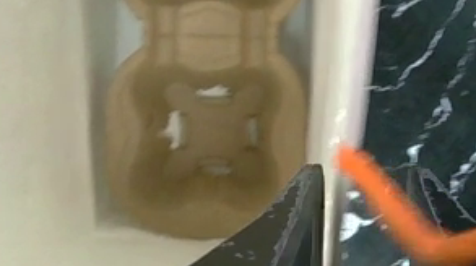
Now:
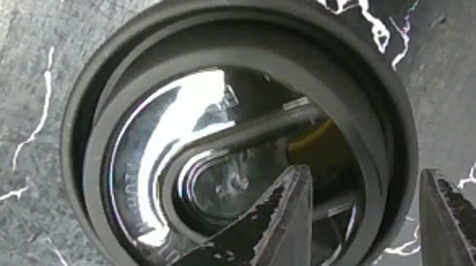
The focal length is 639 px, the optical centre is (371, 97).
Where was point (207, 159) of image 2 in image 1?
out of view
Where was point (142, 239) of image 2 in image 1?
out of view
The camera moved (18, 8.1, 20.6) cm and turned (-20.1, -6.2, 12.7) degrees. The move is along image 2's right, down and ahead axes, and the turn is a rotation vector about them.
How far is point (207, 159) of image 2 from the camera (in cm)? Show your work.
In image 1: out of view, so can't triangulate
Depth ≈ 16.6 cm
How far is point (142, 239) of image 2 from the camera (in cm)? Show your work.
In image 1: out of view, so can't triangulate
Depth ≈ 17.1 cm
